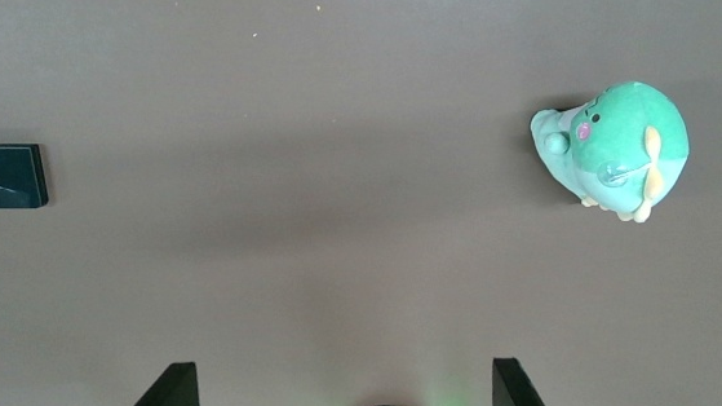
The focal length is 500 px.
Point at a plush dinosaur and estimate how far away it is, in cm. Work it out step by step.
Location: (612, 151)
Edge pixels: (596, 96), (639, 221)
Size in the image = √((639 − 596)² + (221 − 96)²) = 132 px
Actual size ≈ 12.6 cm
Depth = focal length × actual size / size in the image = 500 × 12.6 / 132 = 47.7 cm
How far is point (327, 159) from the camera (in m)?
0.637
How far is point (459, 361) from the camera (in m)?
0.714
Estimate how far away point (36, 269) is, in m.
0.692
